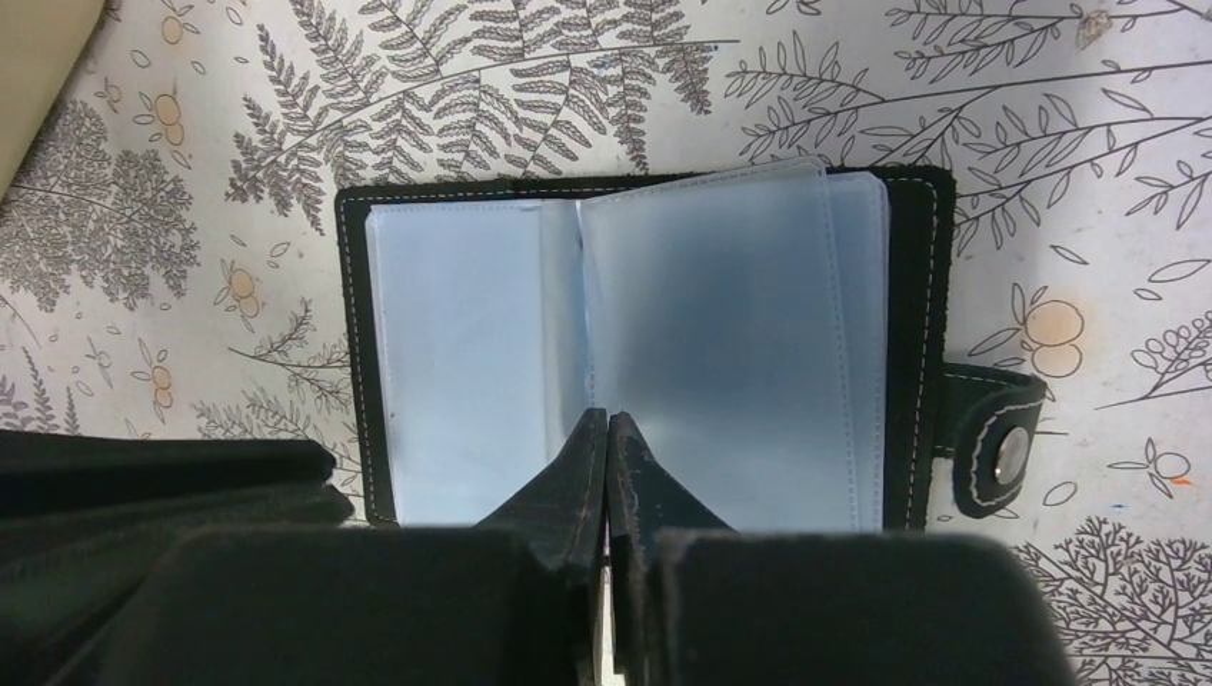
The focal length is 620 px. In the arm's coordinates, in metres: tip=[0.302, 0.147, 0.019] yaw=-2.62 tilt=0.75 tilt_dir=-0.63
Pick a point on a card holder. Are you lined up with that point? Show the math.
Card holder: pixel (911, 418)
Going straight down, the gripper lands at: (629, 408)
Gap right in the image ~ 0.067 m
Gap up in the image ~ 0.006 m
Image right, in the arm's axes = (cos(yaw), sin(yaw)) = (cos(-2.62), sin(-2.62)) = (-0.867, -0.498)
Image up, in the arm's axes = (-sin(yaw), cos(yaw)) = (0.498, -0.867)
Move = gap right * image right + gap up * image up = 0.067 * (-0.867, -0.498) + 0.006 * (0.498, -0.867) = (-0.055, -0.039) m
Target = tip + move = (0.302, 0.147) + (-0.055, -0.039) = (0.247, 0.108) m
Distance to move = sqrt((-0.055)**2 + (-0.039)**2) = 0.067 m
Lined up (within 0.02 m)? 0.067 >= 0.02, so no
